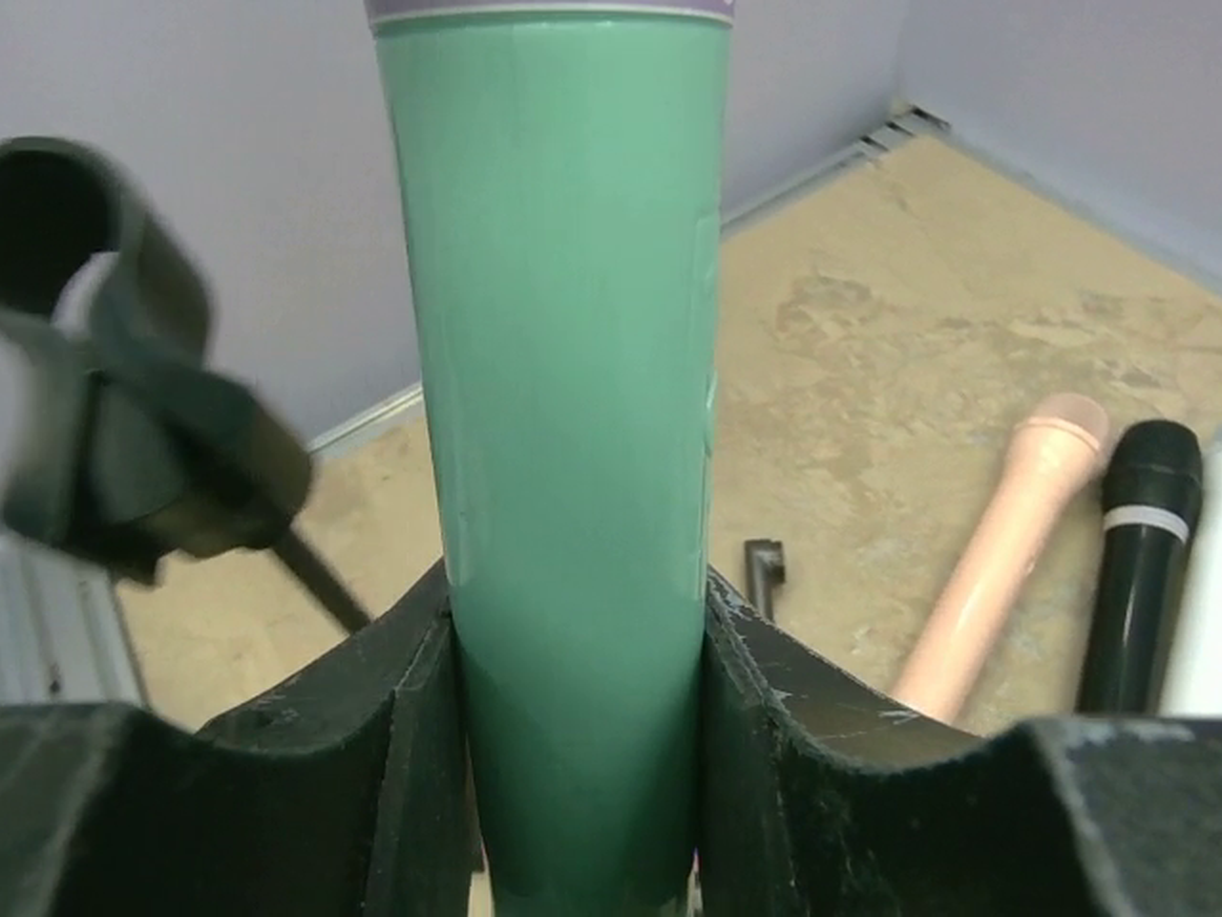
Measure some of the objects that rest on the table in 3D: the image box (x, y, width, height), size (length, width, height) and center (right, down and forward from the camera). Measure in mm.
1. black microphone: [1075, 418, 128, 296], [163, 43, 41], [268, 58, 425] mm
2. pink microphone: [892, 394, 217, 328], [197, 41, 46], [206, 51, 436] mm

